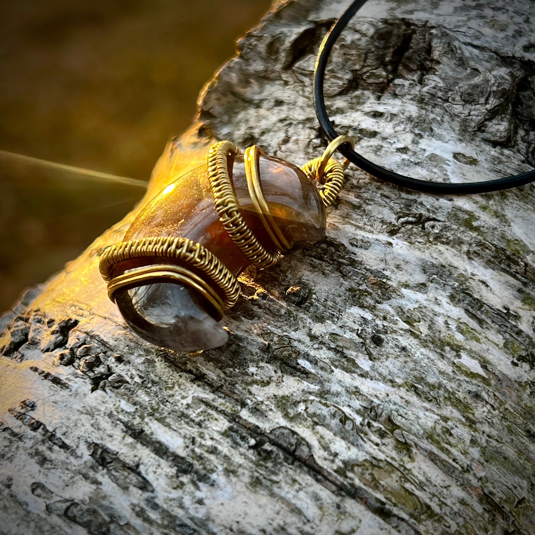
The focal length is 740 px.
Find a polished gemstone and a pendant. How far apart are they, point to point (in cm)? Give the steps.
Polished gemstone: pixel (205, 228), depth ≈ 10.3 cm
Pendant: pixel (214, 240), depth ≈ 10.3 cm
Difference across the image ≈ 0.2 cm
Depth difference = 10.3 − 10.3 = 0.0 cm
Total distance = √(difference across the image² + depth difference²) = √(0.2² + 0.0²) = 0.2 cm
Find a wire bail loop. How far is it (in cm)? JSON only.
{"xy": [329, 154], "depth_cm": 11.3}
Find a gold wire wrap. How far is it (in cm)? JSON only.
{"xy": [176, 254], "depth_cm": 9.7}
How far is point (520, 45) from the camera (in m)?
0.122
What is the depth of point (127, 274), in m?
0.098
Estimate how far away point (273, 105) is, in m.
0.127
